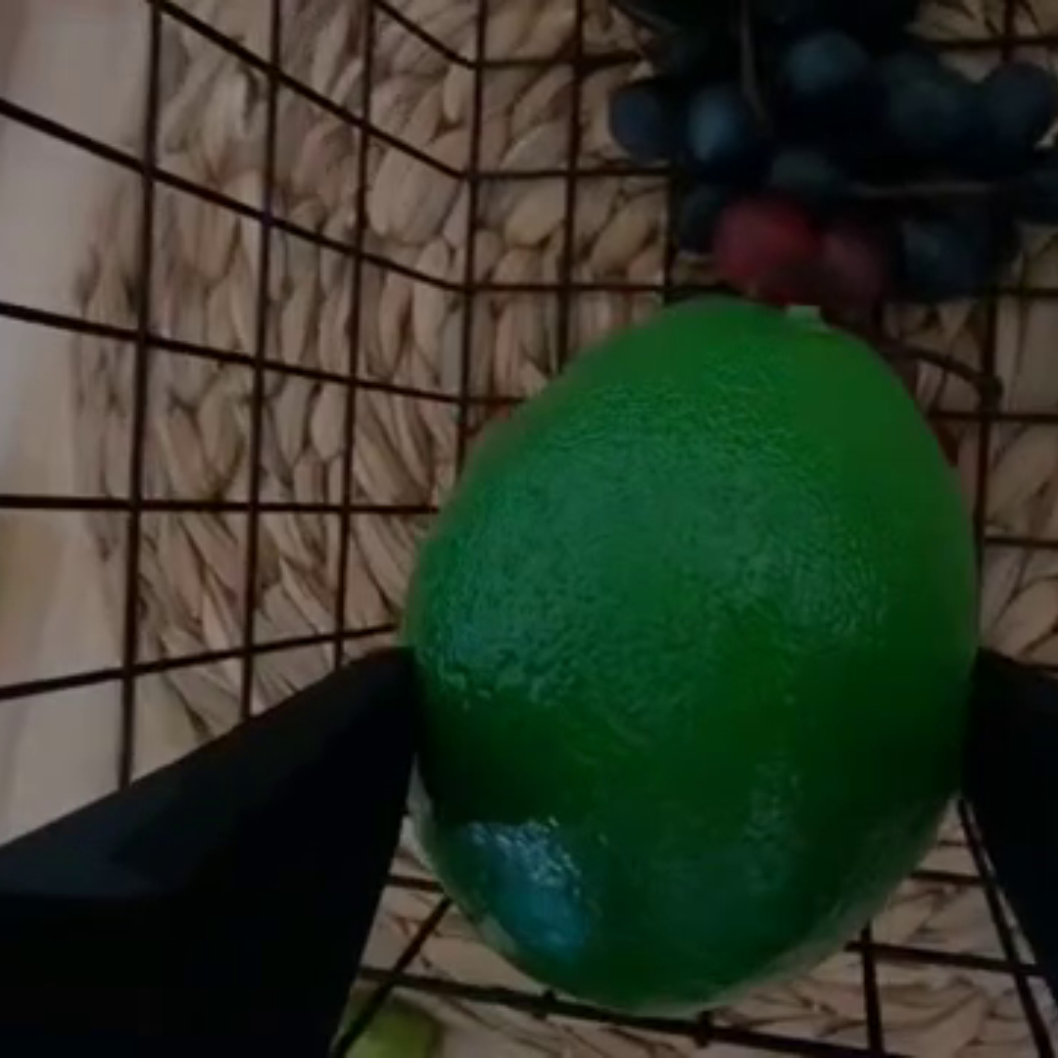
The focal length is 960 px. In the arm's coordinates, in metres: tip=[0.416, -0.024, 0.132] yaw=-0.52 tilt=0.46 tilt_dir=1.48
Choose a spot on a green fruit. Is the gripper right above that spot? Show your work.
Green fruit: pixel (689, 606)
Going straight down, the gripper lands at: (702, 703)
Error right in the picture ≈ 0.002 m
Error up in the picture ≈ 0.011 m
Picture right, in the arm's axes = (cos(yaw), sin(yaw)) = (cos(-0.52), sin(-0.52)) = (0.868, -0.497)
Picture up, in the arm's axes = (-sin(yaw), cos(yaw)) = (0.497, 0.868)
Move = error right · picture right + error up · picture up = 0.002 · (0.868, -0.497) + 0.011 · (0.497, 0.868) = (0.007, 0.009) m
New position = tip + move = (0.416, -0.024) + (0.007, 0.009) = (0.423, -0.015) m
Distance to move = √(0.007² + 0.009²) = 0.011 m
Lined up (within 0.02 m)? 0.011 < 0.02, so yes
